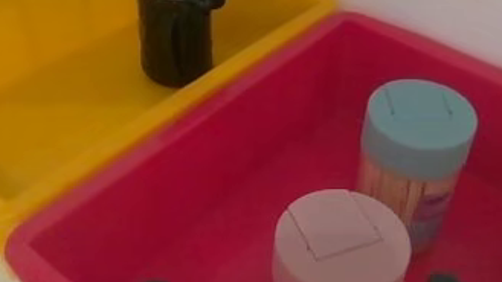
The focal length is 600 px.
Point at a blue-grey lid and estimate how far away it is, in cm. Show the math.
Position in the image: (418, 127)
Edges: (366, 112), (471, 146)
Apparent span = √((471 - 366)² + (146 - 112)²) = 110 px
Physical span ≈ 4.7 cm
Depth = focal length · physical span / apparent span = 600 · 4.7 / 110 = 25.6 cm
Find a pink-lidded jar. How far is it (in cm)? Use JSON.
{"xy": [341, 259], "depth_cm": 20.8}
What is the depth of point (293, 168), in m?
0.348
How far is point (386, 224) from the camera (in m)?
0.220
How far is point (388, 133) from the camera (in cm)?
25.6
